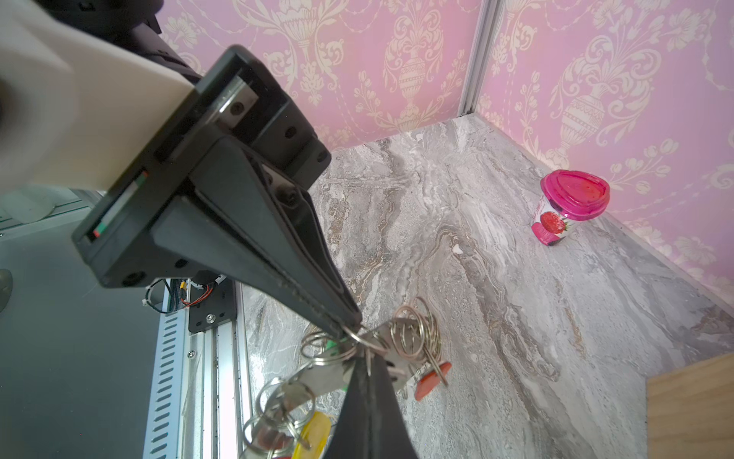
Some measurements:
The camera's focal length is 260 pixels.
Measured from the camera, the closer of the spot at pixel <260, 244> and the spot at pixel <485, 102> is the spot at pixel <260, 244>.
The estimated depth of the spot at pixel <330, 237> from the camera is 513 millimeters.
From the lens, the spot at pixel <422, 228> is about 520 millimeters away.
